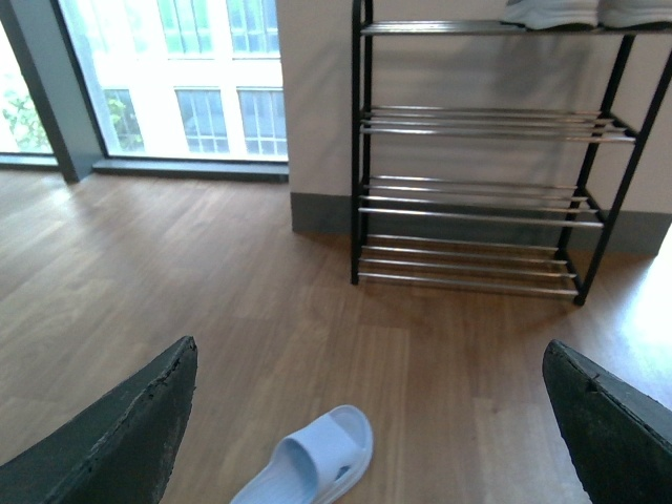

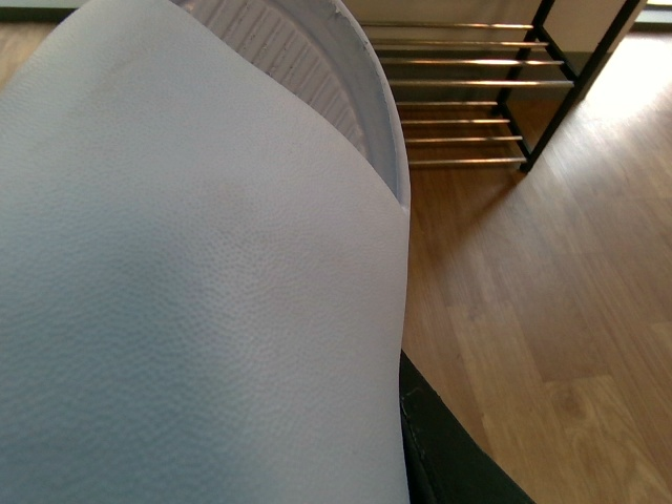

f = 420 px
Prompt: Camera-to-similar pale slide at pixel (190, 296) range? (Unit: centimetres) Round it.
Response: approximately 6 centimetres

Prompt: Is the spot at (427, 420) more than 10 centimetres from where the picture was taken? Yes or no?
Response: no

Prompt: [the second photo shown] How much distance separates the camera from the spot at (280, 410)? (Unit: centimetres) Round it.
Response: approximately 6 centimetres

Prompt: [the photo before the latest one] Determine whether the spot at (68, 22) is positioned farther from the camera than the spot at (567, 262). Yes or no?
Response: yes

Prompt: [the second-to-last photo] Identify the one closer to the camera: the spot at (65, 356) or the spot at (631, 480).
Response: the spot at (631, 480)

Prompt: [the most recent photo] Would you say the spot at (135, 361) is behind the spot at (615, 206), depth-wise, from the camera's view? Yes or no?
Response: no

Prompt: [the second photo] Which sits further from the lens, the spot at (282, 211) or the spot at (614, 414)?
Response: the spot at (614, 414)

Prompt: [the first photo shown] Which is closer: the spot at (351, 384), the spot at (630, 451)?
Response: the spot at (630, 451)

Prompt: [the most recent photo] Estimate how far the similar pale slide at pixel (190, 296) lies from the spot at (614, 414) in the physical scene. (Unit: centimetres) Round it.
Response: approximately 65 centimetres

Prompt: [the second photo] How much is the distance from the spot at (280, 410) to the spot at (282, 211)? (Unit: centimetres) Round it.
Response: approximately 3 centimetres

